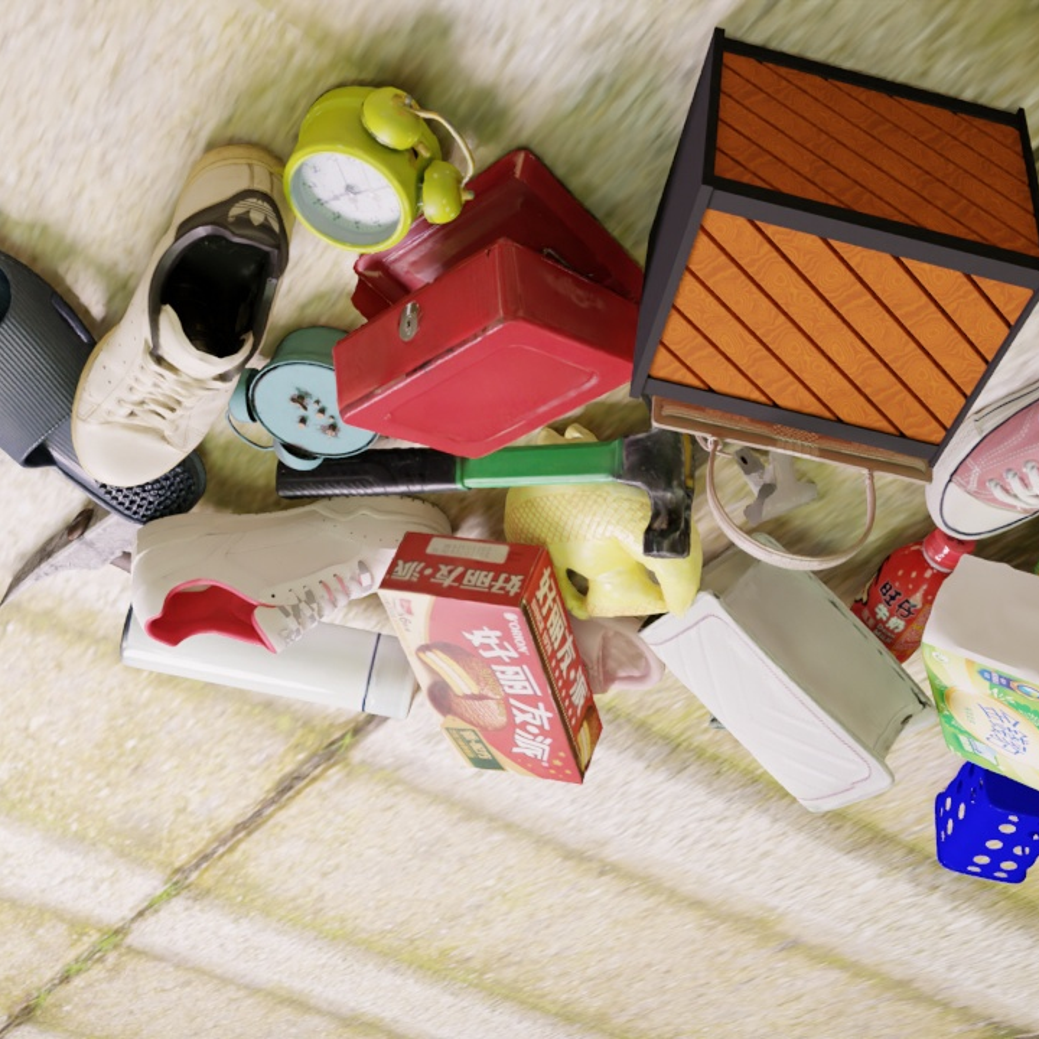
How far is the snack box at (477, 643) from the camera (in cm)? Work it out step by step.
Edge pixels: (448, 535), (557, 781)
True size across the line of sight ≈ 20.5 cm
Apparent size = √((557 - 448)² + (781 - 535)²) = 269 px
Focal length ≈ 1320 px
Depth = focal length · true size / apparent size = 1320 · 20.5 / 269 = 100.6 cm
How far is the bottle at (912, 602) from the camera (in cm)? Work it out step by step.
Edge pixels: (939, 529), (877, 639)
True size across the line of sight ≈ 9.3 cm
Apparent size = √((939 - 877)² + (639 - 529)²) = 126 px
Depth = focal length · true size / apparent size = 1320 · 9.3 / 126 = 97.4 cm
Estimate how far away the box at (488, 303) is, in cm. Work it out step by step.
Edge pixels: (345, 422), (609, 232)
True size across the line of sight ≈ 19.5 cm
Apparent size = √((609 - 345)² + (422 - 232)²) = 325 px
Depth = focal length · true size / apparent size = 1320 · 19.5 / 325 = 79.2 cm
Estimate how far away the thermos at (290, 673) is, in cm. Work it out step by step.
Edge pixels: (123, 626), (416, 685)
True size across the line of sight ≈ 23.9 cm
Apparent size = √((416 - 123)² + (685 - 626)²) = 299 px
Depth = focal length · true size / apparent size = 1320 · 23.9 / 299 = 105.5 cm
